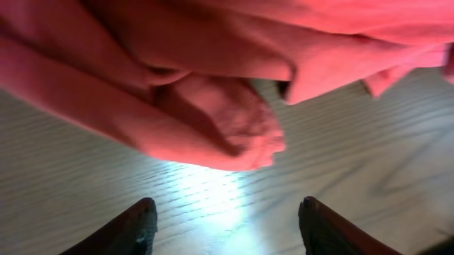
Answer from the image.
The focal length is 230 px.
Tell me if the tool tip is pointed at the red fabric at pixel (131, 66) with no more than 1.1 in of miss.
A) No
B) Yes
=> A
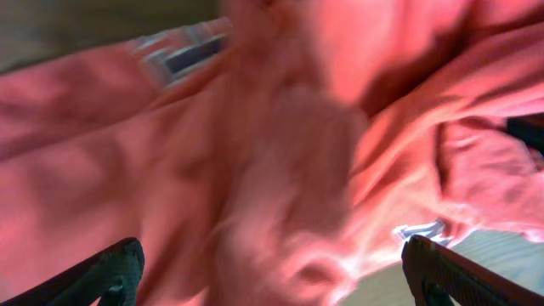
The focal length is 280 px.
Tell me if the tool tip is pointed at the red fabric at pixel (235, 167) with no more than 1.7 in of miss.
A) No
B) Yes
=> B
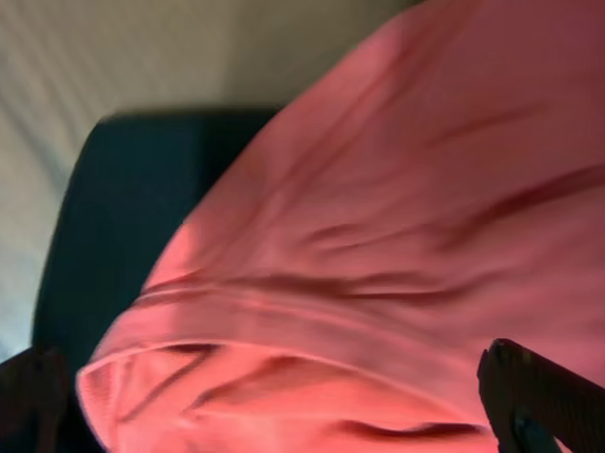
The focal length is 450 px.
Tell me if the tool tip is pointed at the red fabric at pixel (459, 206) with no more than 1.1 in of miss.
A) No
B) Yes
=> A
